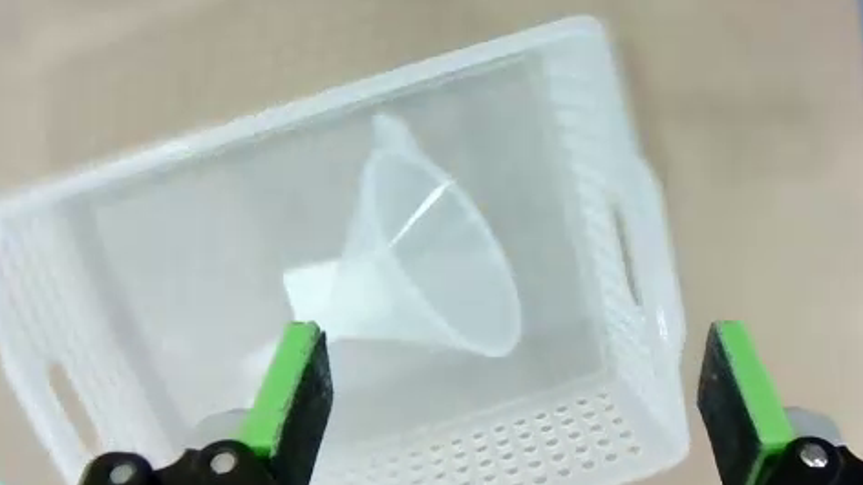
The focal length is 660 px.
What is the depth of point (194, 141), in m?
0.229
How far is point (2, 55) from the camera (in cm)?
27.2
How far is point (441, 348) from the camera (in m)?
0.339
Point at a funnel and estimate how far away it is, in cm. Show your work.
Location: (421, 277)
Edges: (351, 224), (515, 290)
Apparent size = √((515 − 351)² + (290 − 224)²) = 177 px
Real size ≈ 9.1 cm
Depth = focal length × real size / apparent size = 660 × 9.1 / 177 = 33.9 cm
